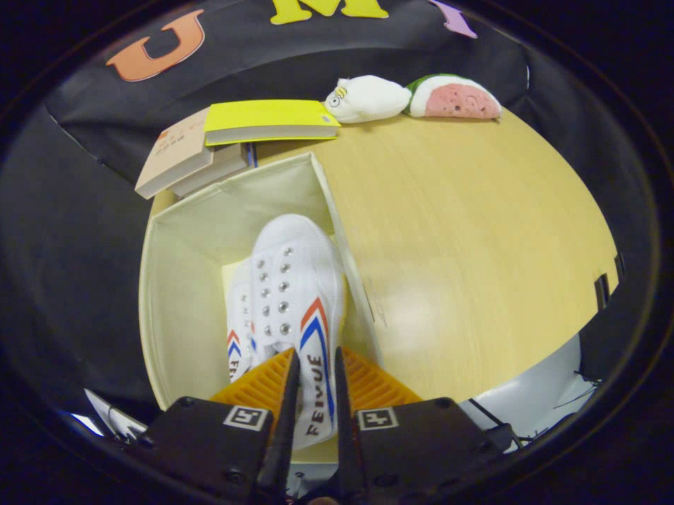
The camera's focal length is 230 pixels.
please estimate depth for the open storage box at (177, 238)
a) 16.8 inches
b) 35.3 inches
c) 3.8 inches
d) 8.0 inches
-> d) 8.0 inches
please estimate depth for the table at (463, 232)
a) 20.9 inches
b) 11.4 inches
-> b) 11.4 inches
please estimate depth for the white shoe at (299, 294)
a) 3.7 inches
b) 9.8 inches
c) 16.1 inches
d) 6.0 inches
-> d) 6.0 inches
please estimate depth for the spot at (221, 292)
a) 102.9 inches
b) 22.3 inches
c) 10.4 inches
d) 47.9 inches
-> c) 10.4 inches
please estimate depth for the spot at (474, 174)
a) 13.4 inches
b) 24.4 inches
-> a) 13.4 inches
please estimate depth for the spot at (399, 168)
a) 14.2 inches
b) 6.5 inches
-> a) 14.2 inches
